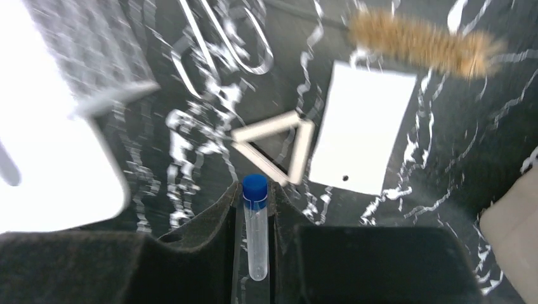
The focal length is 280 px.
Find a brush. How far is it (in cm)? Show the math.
Location: (396, 36)
Edges: (348, 28), (490, 58)
Apparent size = sqrt((490 - 348)^2 + (58 - 28)^2) = 145 px
Actual size: about 9.0 cm
Depth = focal length * actual size / apparent size = 280 * 9.0 / 145 = 17.4 cm
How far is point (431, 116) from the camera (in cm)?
20.7
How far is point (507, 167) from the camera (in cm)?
21.0
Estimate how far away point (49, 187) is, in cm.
27.9
